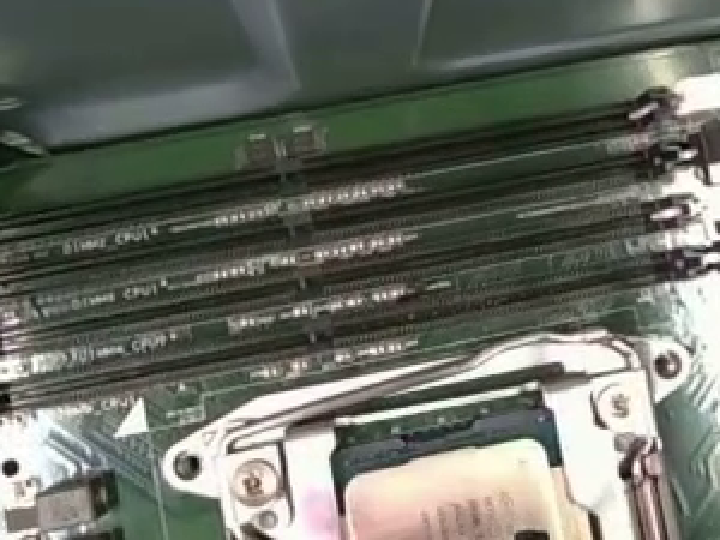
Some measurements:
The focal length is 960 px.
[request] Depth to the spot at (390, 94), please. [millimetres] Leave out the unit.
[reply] 186
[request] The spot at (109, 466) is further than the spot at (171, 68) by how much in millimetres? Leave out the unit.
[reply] 25
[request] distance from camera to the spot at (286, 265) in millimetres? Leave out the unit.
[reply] 185
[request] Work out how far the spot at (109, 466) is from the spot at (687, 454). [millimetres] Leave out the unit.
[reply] 111
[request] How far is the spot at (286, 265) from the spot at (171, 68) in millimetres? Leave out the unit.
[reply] 45
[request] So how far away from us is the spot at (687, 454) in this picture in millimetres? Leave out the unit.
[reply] 185
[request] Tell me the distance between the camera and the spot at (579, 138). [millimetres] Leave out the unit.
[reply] 184
